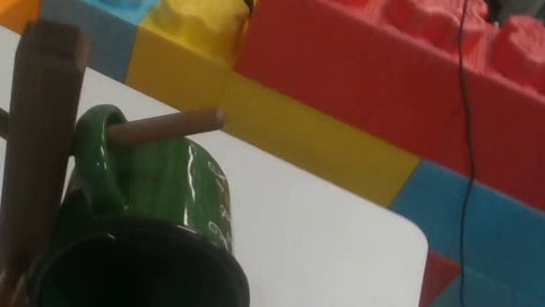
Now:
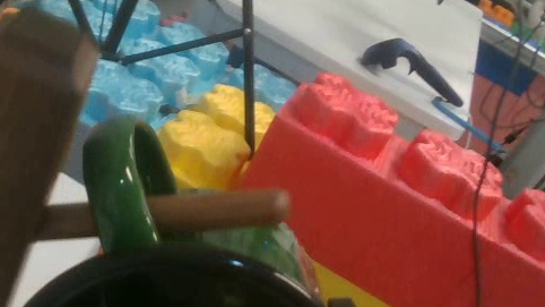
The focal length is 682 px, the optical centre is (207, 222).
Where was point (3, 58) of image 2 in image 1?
[34, 59]
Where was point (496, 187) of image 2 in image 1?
[481, 19]
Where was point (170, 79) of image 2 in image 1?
out of view
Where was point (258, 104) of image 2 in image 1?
out of view
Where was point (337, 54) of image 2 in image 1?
out of view
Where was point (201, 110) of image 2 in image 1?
out of view
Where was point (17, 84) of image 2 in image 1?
[45, 73]
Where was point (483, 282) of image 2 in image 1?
[471, 112]
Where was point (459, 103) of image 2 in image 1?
out of view
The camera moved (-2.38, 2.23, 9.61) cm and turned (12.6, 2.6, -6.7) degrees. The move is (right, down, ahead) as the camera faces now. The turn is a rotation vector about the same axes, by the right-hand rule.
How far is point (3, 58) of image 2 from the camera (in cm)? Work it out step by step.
Same point in image 1: (34, 59)
Lens distortion: small
With the camera's turn undone = (34, 59) rotated by (-12.6, -2.6, 6.7) degrees = (18, 190)
Shift in y = 190 − 58 = 132 px
Pixels from centre = 190 − 222 = -32 px
Depth = (focal length × move down − pixels from centre × move ahead) / shift = (682 × 2.23 − (-32) × 9.61) / 132 = (1520.86 − (-307.52)) / 132 = 1828.38 / 132 = 13.9 cm
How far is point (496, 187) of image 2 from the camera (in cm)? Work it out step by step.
Same point in image 1: (481, 19)
Lens distortion: small
With the camera's turn undone = (481, 19) rotated by (-12.6, -2.6, 6.7) degrees = (449, 206)
Shift in x = 449 − 496 = -47 px
Pixels from centre = 449 − 207 = 242 px
Depth = (focal length × move right − pixels from centre × move ahead) / shift = (682 × (-2.38) − 242 × 9.61) / (-47) = (-1623.16 − 2325.62) / (-47) = -3948.78 / (-47) = 84.0 cm
